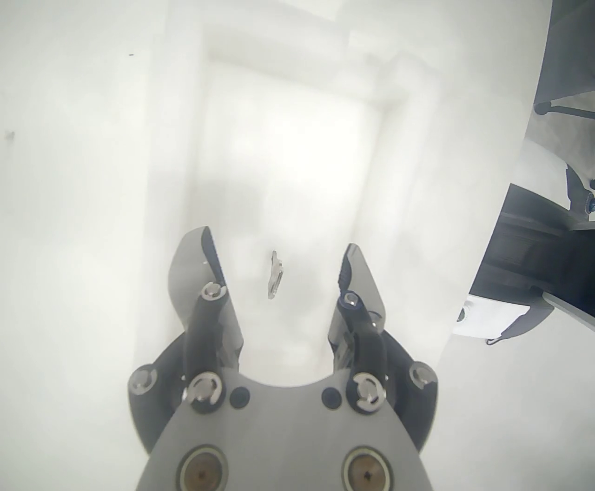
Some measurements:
What's the front-to-back distance from point <262, 24> to point <499, 71>, relative to the camera? Answer in centimeters.
=> Approximately 6 cm
How far is point <522, 229> from point <509, 458>? Answer in centimeters.
=> Approximately 213 cm
From this vantage point, how far off is point <58, 157>? Answer in centimeters.
=> Approximately 15 cm
distance camera point <276, 342>
Answer in centimeters.
=> Approximately 20 cm
how far is it point <58, 157> to point <266, 303>
Answer in centimeters.
=> Approximately 19 cm
